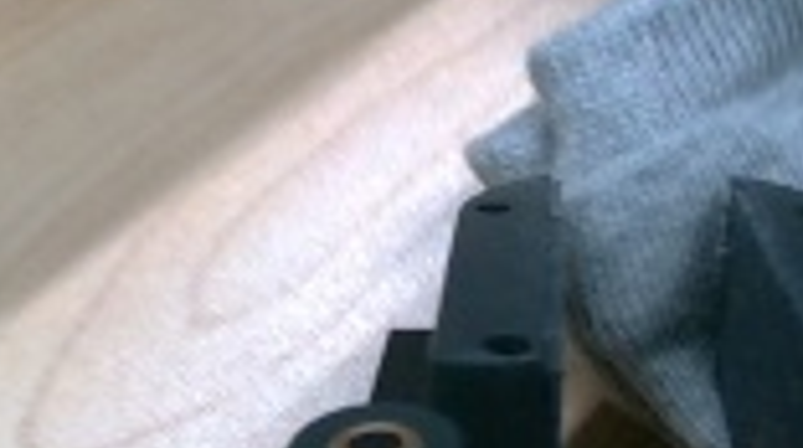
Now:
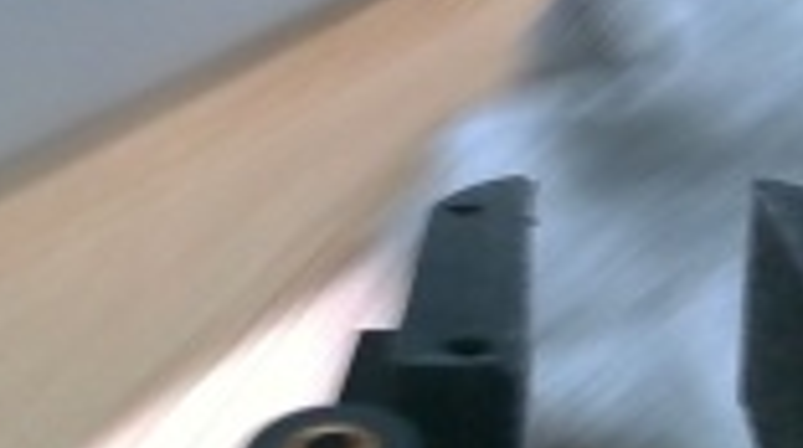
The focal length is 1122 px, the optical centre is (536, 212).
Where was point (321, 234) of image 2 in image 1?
[53, 207]
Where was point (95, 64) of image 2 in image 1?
out of view
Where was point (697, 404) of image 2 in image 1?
hidden
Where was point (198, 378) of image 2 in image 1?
out of view
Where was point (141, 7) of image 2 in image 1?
out of view
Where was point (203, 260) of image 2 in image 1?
out of view
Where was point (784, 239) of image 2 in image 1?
on the gripper
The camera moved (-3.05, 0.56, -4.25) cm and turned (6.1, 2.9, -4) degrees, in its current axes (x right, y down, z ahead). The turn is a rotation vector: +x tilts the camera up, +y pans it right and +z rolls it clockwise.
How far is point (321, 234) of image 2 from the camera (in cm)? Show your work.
Same point in image 1: (53, 207)
Lens distortion: small
Without the rotation = (53, 207) rotated by (-6.1, -2.9, 4) degrees = (-20, 291)
Shift in x = -20 - 321 = -341 px
Pixels from centre = -20 - 536 = -556 px
Depth = (focal length × move right - pixels from centre × move ahead) / shift = (1122 × (-3.05) - (-556) × (-4.25)) / (-341) = (-3422.1 - 2363) / (-341) = -5785.1 / (-341) = 17.0 cm
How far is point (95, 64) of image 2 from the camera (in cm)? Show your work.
Same point in image 1: out of view, so can't triangulate
Depth by eye ≈ 16.1 cm
